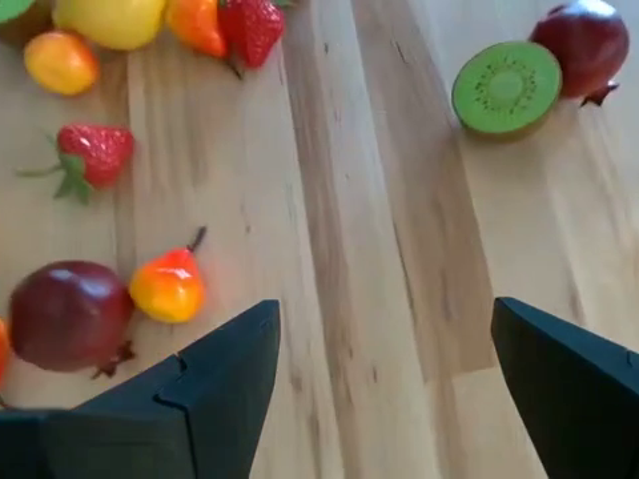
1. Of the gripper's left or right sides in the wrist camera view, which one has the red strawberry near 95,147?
Left
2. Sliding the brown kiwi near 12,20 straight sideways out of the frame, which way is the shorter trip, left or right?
Left
